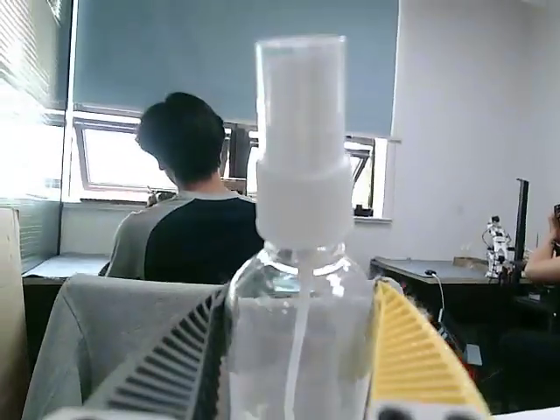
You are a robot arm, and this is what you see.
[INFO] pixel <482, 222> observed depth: 3.06 metres
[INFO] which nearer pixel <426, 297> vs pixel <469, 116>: pixel <426, 297>
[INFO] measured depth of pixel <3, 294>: 1.16 metres
